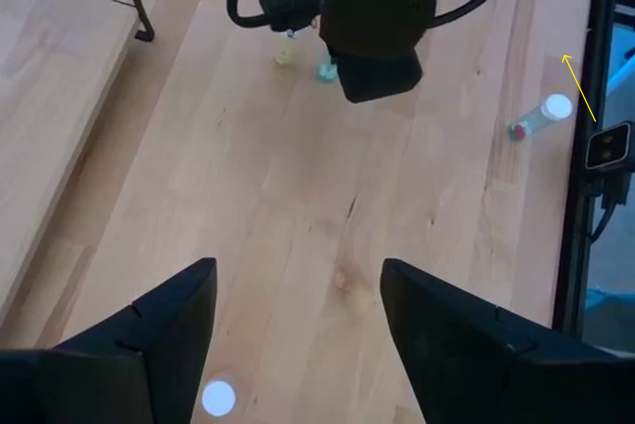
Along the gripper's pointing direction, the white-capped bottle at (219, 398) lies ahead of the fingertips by 0.139 m.
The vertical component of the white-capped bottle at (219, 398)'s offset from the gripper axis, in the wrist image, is 0.186 m down.
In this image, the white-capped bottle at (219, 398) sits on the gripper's left.
